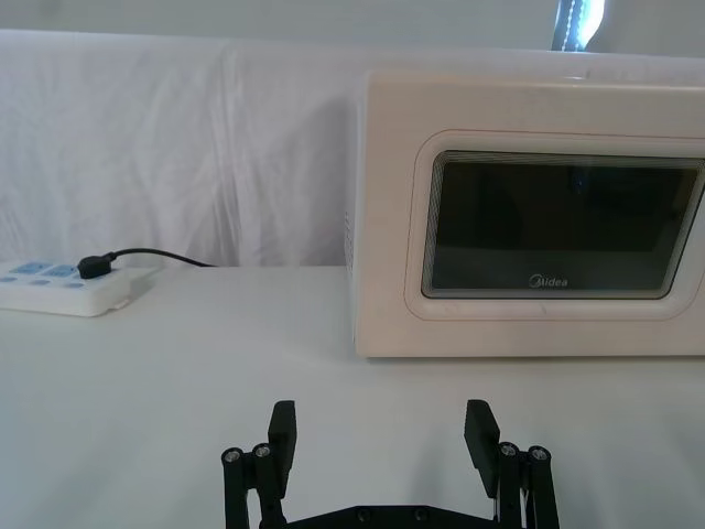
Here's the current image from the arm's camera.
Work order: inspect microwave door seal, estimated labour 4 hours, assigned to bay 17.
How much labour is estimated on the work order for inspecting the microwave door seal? The estimated labour is 4 hours.
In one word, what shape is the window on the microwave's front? Rectangular
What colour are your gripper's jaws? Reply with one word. Black
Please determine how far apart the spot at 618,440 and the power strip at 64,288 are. Roughly 54cm
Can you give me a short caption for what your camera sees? A microwave and a power strip sit on a white surface in front of a white cloth.
